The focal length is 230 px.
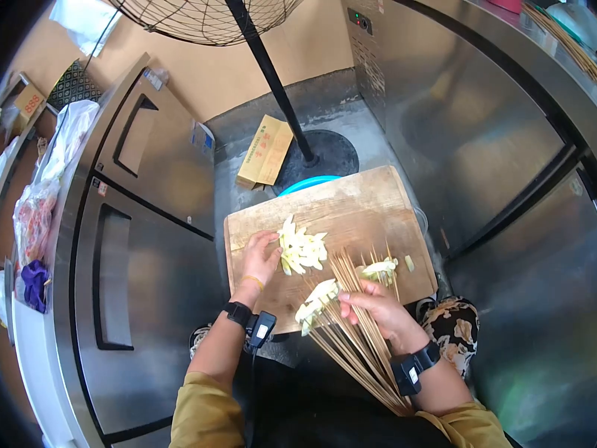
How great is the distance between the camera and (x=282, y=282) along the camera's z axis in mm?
533

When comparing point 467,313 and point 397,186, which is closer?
point 467,313

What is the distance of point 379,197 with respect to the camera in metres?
0.531

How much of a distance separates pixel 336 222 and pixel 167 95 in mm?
849

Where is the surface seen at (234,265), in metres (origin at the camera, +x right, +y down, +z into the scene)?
(-0.172, 0.109, 0.591)

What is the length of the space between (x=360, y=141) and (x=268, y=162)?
0.476 meters

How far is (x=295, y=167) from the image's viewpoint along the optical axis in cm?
105.2

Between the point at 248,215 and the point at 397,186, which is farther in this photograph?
the point at 248,215

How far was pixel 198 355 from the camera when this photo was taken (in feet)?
0.975

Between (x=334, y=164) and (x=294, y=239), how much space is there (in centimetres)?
57.7

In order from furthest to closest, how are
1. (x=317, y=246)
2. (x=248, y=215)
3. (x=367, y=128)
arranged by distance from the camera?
(x=367, y=128)
(x=248, y=215)
(x=317, y=246)

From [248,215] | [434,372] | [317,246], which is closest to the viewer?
[434,372]

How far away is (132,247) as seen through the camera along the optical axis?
18.39 inches

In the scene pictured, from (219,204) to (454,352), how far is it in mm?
1250

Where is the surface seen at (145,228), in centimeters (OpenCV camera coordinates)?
(-41.7, 0.9, 52.3)

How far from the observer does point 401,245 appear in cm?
48.0

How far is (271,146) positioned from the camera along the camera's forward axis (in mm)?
1024

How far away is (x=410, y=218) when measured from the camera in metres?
0.491

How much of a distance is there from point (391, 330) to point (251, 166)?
87.6 cm

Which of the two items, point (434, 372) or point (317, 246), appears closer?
point (434, 372)

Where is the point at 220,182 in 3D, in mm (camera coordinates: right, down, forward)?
(-458, -243, 1281)

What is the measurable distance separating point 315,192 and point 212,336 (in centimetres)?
41.3

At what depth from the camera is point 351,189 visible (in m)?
0.559
